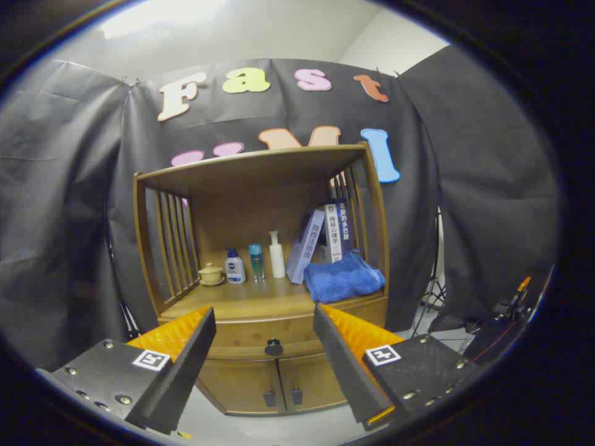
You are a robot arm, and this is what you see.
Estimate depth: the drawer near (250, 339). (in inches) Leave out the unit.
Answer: 14.2
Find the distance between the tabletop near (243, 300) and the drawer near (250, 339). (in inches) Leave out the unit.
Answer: 5.2
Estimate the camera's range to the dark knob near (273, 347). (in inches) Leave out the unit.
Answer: 13.7
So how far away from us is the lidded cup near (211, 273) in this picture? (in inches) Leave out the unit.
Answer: 23.7
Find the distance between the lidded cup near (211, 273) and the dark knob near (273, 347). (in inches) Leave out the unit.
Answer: 14.3
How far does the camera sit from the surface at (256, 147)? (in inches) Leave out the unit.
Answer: 30.0
